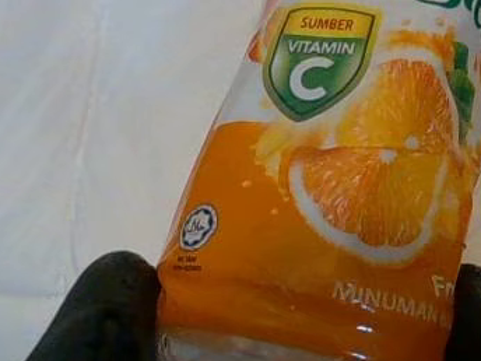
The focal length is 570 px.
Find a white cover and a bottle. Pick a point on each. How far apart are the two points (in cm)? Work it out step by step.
White cover: at (16, 142), depth: about 16.0 cm
Bottle: at (308, 267), depth: about 7.9 cm
Gap in the image plane: about 8.0 cm
Depth gap = 16.0 - 7.9 = 8.1 cm
Total distance = sqrt(gap in the image plane^2 + depth gap^2) = sqrt(8.0^2 + 8.1^2) = 11.4 cm
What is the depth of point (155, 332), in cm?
8.9
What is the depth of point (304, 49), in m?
0.093
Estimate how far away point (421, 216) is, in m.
0.081
